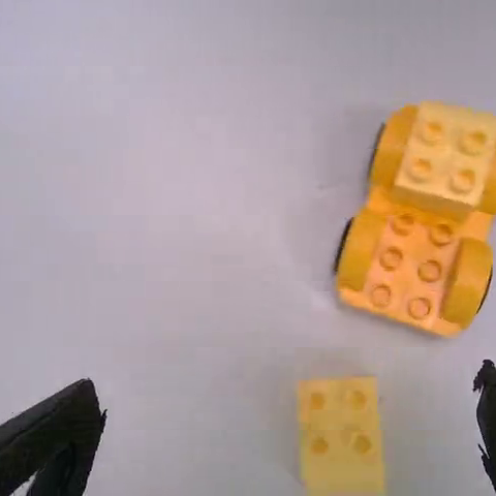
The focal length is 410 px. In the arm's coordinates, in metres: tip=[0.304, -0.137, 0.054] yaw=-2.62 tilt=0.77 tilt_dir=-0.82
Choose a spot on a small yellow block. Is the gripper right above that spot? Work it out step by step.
Small yellow block: at (341, 439)
Spot straight below the gripper: (326, 387)
Gap right in the image ≈ 0.006 m
Gap up in the image ≈ -0.018 m
Image right, in the arm's axes = (cos(yaw), sin(yaw)) = (cos(-2.62), sin(-2.62)) = (-0.867, -0.498)
Image up, in the arm's axes = (-sin(yaw), cos(yaw)) = (0.498, -0.867)
Move = gap right × image right + gap up × image up = 0.006 × (-0.867, -0.498) + (-0.018) × (0.498, -0.867) = (-0.014, 0.013) m
Target = tip + move = (0.304, -0.137) + (-0.014, 0.013) = (0.290, -0.124) m
Distance to move = √((-0.014)² + 0.013²) = 0.019 m
Lined up (within 0.02 m)? 0.019 < 0.02, so yes
